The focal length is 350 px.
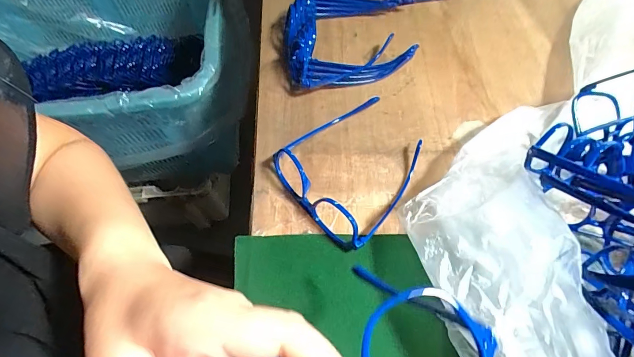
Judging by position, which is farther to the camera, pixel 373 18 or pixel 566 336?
pixel 373 18

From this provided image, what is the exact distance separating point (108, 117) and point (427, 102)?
48.5 centimetres

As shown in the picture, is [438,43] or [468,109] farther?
[438,43]

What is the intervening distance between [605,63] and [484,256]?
28.0 cm

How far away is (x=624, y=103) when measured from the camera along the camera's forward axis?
0.370 meters

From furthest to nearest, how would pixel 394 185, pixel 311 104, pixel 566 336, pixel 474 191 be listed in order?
pixel 311 104 > pixel 394 185 > pixel 474 191 > pixel 566 336

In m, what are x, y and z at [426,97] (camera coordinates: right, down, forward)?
(0.127, -0.094, 0.407)

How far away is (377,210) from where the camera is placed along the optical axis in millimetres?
346

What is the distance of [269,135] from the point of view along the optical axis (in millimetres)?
388

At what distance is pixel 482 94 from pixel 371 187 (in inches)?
7.01

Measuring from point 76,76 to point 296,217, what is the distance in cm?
83.9

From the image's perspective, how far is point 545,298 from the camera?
0.236 metres

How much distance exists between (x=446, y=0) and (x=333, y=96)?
236mm

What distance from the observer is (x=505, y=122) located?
0.355 metres

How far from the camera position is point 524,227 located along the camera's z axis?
0.256m

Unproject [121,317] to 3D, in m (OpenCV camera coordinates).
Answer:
(-0.081, 0.058, 0.146)

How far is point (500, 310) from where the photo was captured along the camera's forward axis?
0.243m

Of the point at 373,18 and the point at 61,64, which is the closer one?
the point at 373,18

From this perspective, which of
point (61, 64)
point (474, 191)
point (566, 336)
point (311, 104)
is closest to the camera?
point (566, 336)

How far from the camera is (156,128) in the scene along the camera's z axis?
0.609 meters

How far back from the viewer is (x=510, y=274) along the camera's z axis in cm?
25.1

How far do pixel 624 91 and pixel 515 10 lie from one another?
0.595 ft

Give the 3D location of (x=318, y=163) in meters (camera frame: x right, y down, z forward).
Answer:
(0.002, -0.016, 0.367)
